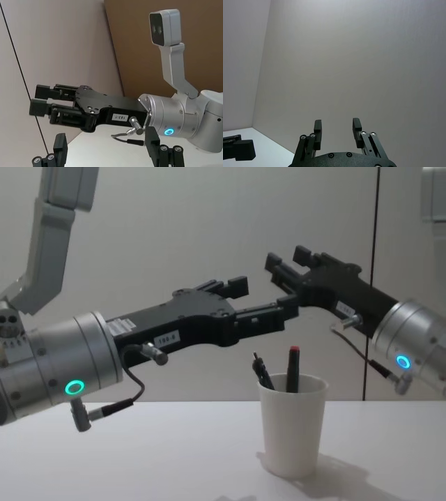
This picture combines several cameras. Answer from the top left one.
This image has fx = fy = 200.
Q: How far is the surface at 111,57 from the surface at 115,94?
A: 19.0 centimetres
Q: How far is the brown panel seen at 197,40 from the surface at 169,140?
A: 42.9 centimetres
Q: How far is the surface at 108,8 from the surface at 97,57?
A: 26.3 centimetres
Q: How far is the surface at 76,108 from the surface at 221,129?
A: 20.5 centimetres
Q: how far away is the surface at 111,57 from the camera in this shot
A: 99.8 centimetres
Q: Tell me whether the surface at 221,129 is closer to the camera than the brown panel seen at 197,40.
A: yes
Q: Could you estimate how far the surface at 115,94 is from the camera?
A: 99.5 centimetres
